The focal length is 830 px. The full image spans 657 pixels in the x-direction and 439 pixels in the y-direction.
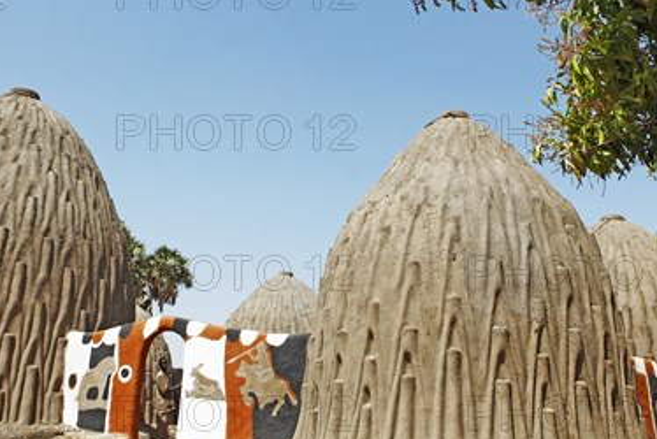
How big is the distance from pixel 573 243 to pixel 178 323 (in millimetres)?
7707

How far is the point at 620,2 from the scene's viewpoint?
685 cm

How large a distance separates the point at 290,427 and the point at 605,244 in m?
11.5

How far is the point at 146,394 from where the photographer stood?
21045 mm

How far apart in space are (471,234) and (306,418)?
13.7 ft

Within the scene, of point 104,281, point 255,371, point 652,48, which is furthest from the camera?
point 104,281

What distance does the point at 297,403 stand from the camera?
15550 millimetres

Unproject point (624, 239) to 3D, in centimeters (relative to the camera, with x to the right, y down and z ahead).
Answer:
(797, 53, 2273)

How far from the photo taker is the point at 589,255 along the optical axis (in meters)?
14.2

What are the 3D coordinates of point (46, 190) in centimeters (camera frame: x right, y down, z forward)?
(-638, -65, 1837)

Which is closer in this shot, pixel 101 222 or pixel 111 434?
pixel 111 434

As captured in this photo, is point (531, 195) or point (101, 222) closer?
point (531, 195)

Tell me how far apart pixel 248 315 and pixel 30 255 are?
12.8 metres

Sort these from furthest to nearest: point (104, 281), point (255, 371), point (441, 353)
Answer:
1. point (104, 281)
2. point (255, 371)
3. point (441, 353)

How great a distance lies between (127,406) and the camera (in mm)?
16296

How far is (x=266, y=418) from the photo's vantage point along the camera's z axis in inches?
613

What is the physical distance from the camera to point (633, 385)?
14233 mm

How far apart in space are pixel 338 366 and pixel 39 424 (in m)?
7.17

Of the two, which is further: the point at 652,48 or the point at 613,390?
the point at 613,390

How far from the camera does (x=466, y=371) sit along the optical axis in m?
12.4

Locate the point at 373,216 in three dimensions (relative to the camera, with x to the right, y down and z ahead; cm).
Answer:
(77, -5, 1439)

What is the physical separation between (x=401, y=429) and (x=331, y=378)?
1719mm

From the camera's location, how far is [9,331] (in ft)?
55.5
